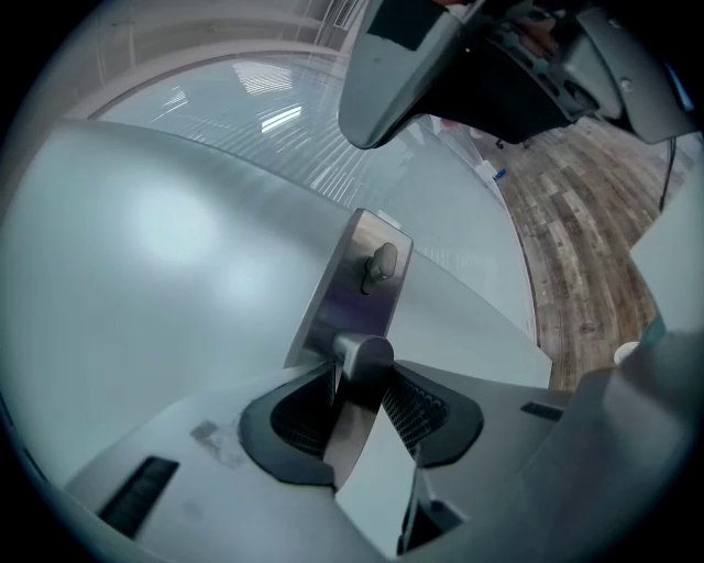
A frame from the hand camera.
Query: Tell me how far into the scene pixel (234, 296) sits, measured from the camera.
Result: 16.7 centimeters
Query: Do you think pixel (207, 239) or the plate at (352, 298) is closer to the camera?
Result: the plate at (352, 298)
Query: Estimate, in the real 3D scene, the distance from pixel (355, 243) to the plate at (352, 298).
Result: 4.1 centimeters
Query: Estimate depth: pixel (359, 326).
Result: 11.9 centimeters
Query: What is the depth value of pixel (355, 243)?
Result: 12.4 centimeters
